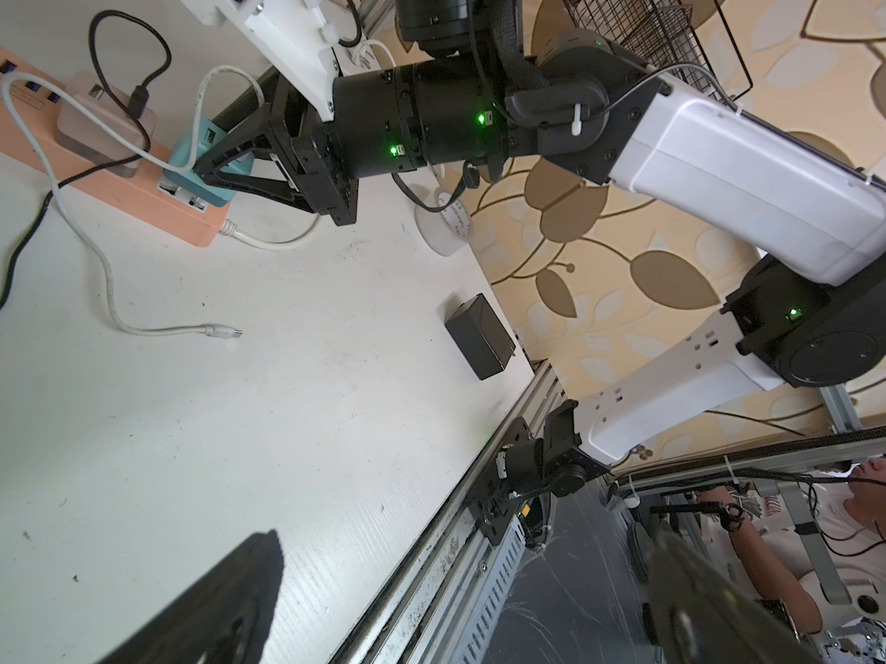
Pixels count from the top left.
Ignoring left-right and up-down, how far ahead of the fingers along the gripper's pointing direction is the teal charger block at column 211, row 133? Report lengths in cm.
I'd say 25.4 centimetres.
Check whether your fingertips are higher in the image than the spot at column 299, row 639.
Yes.
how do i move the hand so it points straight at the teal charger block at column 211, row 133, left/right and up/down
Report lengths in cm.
Move 18.8 centimetres left and 8.8 centimetres up.
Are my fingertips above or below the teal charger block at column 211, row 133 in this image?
The fingertips appear below the teal charger block at column 211, row 133 in the image.
